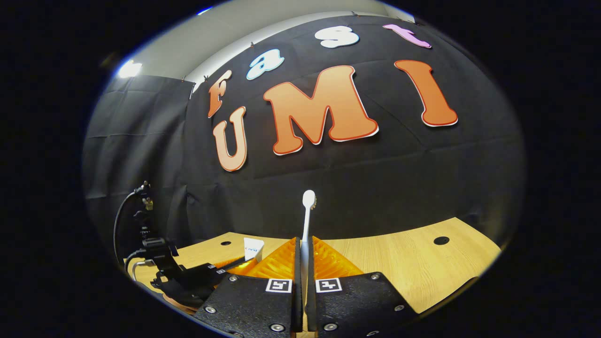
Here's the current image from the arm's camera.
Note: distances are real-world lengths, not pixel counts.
The estimated distance from the spot at pixel (191, 204) to the spot at pixel (184, 228) is 229 mm.
Along the camera's viewing axis, the spot at pixel (184, 228) is 804 mm out.
In this photo, of the spot at pixel (323, 136) and the spot at pixel (281, 239), the one closer to the camera is the spot at pixel (323, 136).
When the spot at pixel (191, 204) and the spot at pixel (363, 99) are compared by distance to the camera, the closer is the spot at pixel (363, 99).
The spot at pixel (245, 230) lies at roughly 692 mm from the camera.
